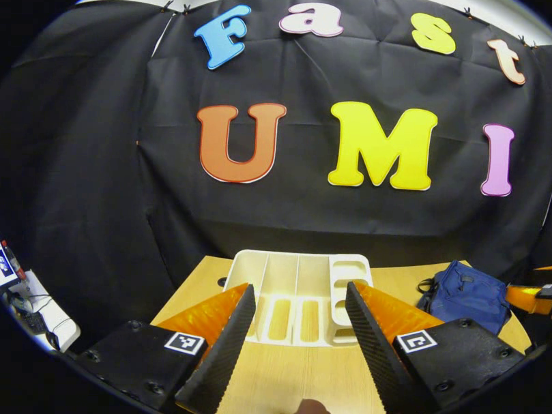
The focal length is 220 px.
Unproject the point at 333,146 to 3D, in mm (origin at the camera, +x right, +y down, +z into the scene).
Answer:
(158, -189, 560)

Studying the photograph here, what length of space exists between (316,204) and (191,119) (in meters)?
0.492

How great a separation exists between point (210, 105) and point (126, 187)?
0.443m

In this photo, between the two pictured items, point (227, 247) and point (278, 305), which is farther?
point (227, 247)

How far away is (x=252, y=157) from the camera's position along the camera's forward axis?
604mm

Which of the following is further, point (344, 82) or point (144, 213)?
point (144, 213)

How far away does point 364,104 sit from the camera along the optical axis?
0.500m

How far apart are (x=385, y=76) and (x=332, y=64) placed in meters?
0.162

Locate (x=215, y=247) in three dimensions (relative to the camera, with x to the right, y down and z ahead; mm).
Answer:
(-222, 166, 751)

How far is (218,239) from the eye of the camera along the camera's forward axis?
0.732 metres

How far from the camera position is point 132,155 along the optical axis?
641mm

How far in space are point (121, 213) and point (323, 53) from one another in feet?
2.935

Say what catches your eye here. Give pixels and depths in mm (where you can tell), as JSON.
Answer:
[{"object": "schoolbag", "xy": [465, 294]}, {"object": "cutlery tray", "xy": [297, 294], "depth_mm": 576}]

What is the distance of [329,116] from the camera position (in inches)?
20.92

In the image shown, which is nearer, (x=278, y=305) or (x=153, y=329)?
(x=153, y=329)

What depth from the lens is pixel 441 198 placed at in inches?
21.28

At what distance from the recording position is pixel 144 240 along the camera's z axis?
29.45 inches

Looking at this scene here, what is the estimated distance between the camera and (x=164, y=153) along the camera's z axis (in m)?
0.638
